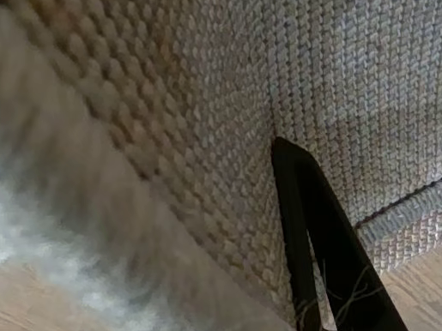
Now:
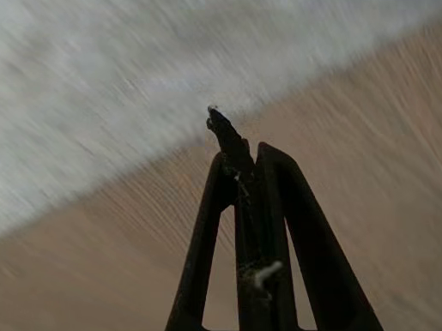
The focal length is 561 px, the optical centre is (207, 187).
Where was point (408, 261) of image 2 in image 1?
out of view
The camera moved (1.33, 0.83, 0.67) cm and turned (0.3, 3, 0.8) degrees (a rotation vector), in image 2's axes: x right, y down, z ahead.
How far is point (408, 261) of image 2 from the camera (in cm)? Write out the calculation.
In image 1: out of view, so can't triangulate
Depth ~ 50.3 cm
